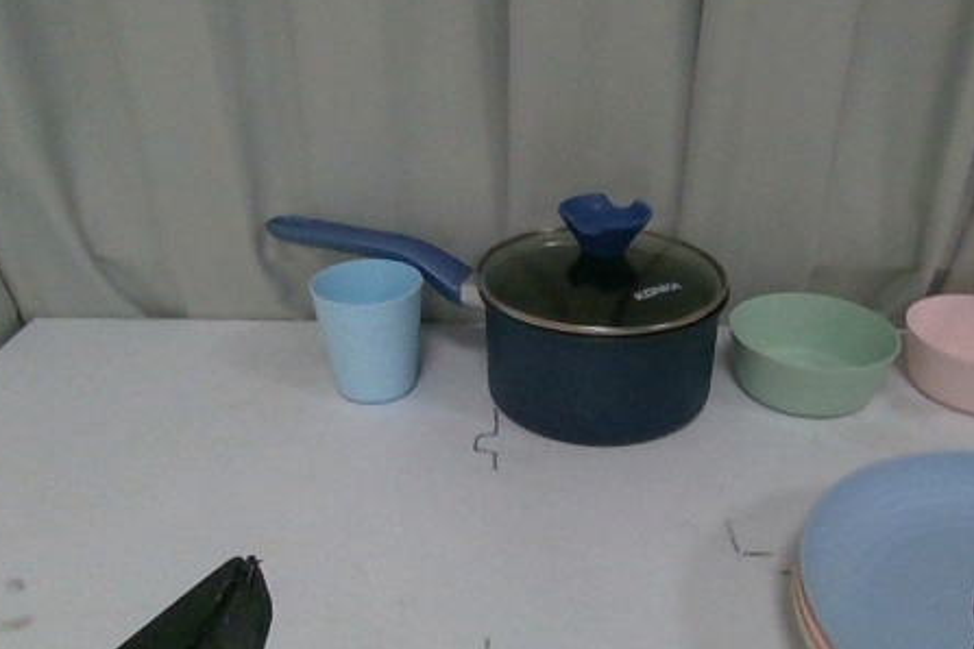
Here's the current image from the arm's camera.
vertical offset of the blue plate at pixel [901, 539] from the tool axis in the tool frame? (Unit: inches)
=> down 9.7
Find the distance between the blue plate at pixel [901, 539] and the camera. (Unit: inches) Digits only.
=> 19.0
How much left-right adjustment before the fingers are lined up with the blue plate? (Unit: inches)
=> right 7.9
